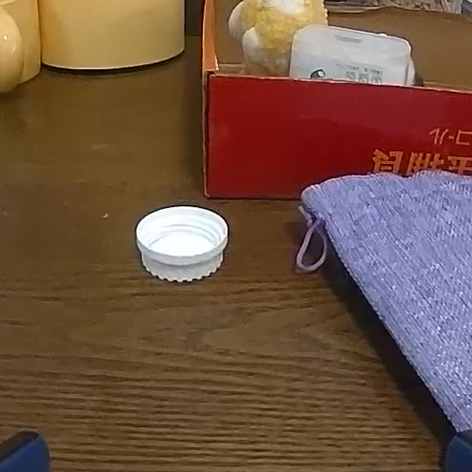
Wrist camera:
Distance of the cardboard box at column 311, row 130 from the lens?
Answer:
31.2 cm.
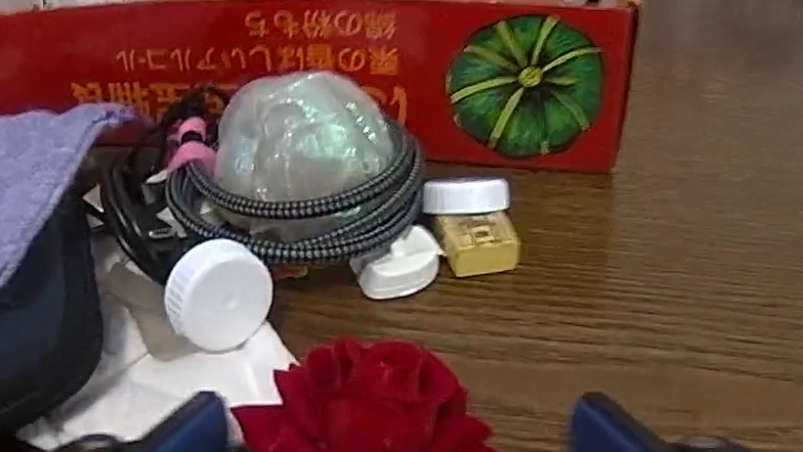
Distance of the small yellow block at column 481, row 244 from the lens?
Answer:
23.3 cm.
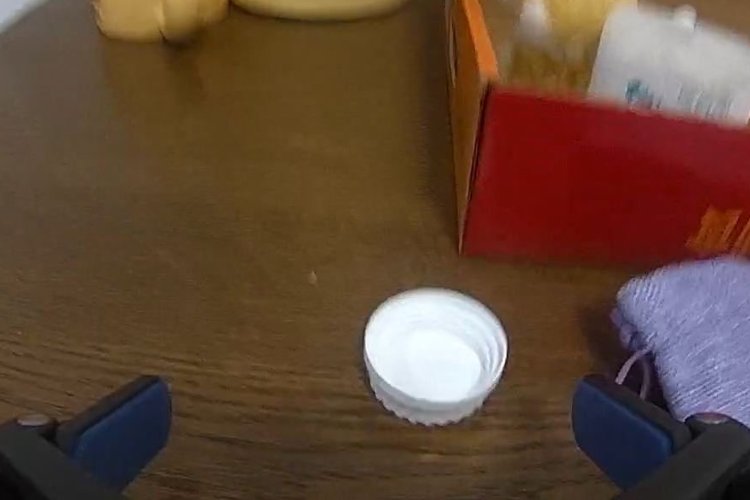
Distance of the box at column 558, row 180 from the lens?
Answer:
20.7 cm.
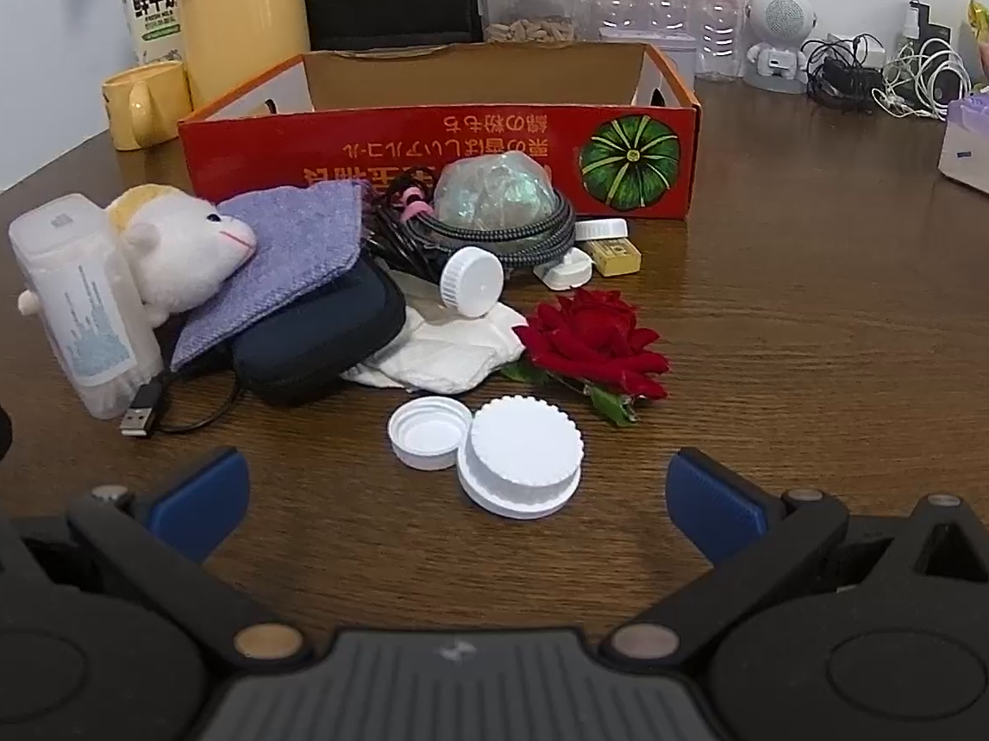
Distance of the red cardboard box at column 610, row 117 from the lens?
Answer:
34.6 cm.
